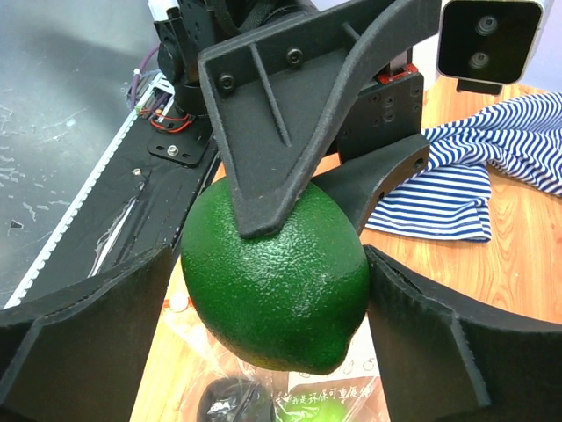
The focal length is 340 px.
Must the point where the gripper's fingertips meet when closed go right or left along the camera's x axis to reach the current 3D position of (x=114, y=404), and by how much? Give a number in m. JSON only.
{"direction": "left", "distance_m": 0.041}

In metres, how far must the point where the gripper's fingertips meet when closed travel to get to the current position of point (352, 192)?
0.065

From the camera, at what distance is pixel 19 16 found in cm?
52.7

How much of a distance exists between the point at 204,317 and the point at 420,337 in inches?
2.66

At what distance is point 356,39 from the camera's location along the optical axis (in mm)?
129

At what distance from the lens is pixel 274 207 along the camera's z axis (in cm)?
10.6

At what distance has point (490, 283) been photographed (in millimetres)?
409

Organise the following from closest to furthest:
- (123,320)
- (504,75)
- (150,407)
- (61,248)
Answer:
1. (123,320)
2. (504,75)
3. (150,407)
4. (61,248)

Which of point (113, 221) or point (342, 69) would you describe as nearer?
point (342, 69)

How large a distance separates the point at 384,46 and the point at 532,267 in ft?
1.399

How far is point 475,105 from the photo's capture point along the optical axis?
1.792 ft

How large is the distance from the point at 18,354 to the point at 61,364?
1.4cm

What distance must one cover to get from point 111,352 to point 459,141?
0.471 metres

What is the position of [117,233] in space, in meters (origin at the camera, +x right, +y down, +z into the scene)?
(-0.183, 0.028, 0.387)

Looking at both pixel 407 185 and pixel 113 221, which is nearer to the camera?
pixel 113 221

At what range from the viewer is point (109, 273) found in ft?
0.351

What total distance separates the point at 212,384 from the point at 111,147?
12.41 inches

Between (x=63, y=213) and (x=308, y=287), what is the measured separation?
38.6 centimetres

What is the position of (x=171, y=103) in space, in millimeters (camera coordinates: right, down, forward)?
(-151, -149, 481)

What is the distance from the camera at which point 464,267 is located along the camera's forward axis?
415 mm

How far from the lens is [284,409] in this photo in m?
0.271

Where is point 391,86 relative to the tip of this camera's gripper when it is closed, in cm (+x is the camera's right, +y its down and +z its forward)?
(6.2, -8.0, 1.9)

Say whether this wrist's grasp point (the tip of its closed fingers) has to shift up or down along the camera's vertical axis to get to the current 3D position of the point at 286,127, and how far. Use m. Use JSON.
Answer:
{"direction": "up", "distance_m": 0.049}

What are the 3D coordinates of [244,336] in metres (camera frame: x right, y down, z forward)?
(-0.011, 0.040, 0.106)

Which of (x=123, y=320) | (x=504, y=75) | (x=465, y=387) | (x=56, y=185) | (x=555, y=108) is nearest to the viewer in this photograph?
(x=465, y=387)

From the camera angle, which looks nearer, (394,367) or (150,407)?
(394,367)

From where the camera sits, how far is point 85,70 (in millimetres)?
493
